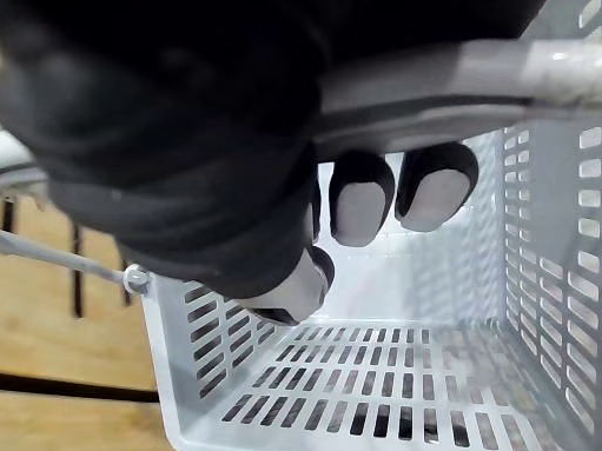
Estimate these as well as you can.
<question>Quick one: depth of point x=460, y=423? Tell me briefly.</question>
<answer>24.5 cm, roughly.</answer>
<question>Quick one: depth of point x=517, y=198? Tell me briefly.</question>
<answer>30.5 cm, roughly.</answer>
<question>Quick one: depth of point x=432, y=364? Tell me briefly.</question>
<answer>31.3 cm, roughly.</answer>
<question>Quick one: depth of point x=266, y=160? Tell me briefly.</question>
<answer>5.7 cm, roughly.</answer>
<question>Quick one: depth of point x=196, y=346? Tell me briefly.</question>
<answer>28.6 cm, roughly.</answer>
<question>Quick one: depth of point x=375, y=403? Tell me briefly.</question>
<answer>27.7 cm, roughly.</answer>
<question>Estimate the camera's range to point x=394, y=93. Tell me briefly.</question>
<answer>6.7 cm or so.</answer>
